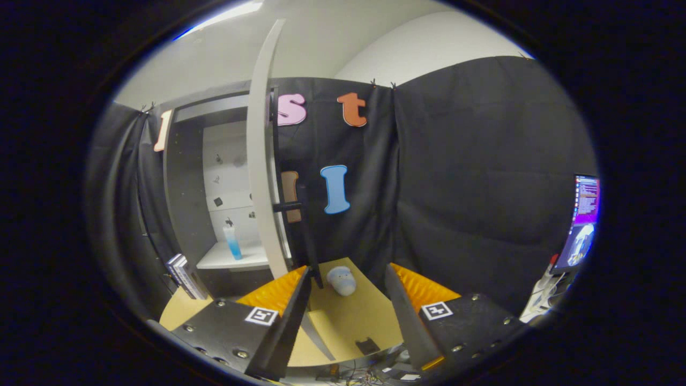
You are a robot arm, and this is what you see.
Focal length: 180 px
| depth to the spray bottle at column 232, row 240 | 18.9 inches. |
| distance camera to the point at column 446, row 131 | 28.7 inches. |
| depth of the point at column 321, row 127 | 39.1 inches. |
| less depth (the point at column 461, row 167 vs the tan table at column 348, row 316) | The tan table at column 348, row 316. |
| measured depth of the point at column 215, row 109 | 15.6 inches. |
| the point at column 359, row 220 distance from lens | 43.5 inches. |
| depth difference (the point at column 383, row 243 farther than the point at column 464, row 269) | 20.3 inches. |
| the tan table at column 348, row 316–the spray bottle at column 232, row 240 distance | 21.1 inches. |
